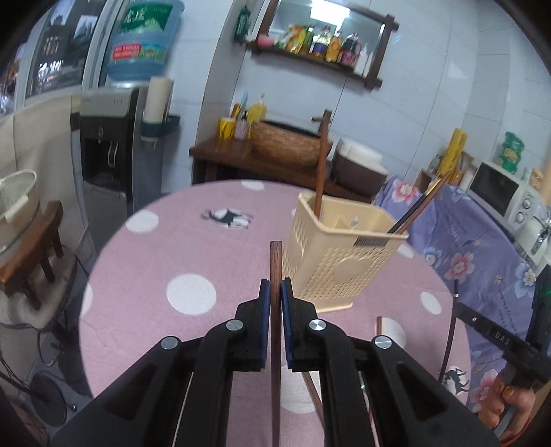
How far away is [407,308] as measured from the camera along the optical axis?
342 millimetres

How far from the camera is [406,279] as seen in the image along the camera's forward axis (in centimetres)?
41.9

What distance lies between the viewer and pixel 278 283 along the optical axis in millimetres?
126

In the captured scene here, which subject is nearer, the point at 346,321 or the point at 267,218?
the point at 346,321

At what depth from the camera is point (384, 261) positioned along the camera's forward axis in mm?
254

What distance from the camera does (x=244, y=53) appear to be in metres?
0.858

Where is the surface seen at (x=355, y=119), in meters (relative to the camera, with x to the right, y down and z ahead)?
(0.457, -0.645, 1.043)

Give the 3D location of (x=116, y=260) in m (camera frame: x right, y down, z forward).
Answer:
(-0.249, 0.047, 0.259)

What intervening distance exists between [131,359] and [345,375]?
237mm

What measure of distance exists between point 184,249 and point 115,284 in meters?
0.132

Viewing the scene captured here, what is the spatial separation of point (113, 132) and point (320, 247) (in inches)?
31.21

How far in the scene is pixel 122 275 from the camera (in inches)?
9.62

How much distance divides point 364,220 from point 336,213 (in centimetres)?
5.3

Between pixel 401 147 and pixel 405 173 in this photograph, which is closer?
pixel 401 147

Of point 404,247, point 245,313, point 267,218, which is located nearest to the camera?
point 245,313

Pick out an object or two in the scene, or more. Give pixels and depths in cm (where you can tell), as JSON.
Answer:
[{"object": "water dispenser", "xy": [114, 138]}, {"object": "brown wooden chopstick", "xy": [276, 261], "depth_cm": 13.8}, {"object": "microwave", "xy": [496, 196]}, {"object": "wall shelf", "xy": [310, 59], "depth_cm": 81.3}, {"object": "wooden sideboard", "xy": [241, 155], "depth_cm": 82.4}, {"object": "cream perforated holder", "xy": [341, 254], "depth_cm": 21.8}]

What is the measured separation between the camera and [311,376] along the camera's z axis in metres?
0.210

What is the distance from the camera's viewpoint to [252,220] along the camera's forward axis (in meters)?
0.453
